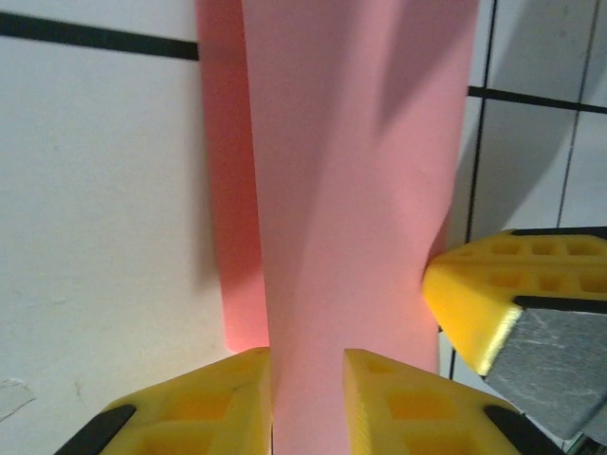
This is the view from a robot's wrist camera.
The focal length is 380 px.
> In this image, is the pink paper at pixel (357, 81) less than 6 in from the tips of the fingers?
yes
